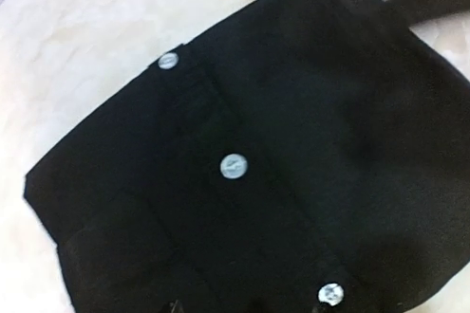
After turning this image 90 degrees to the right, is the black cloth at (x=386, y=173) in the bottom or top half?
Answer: Bottom
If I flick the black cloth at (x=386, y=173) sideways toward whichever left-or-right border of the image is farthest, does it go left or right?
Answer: Left
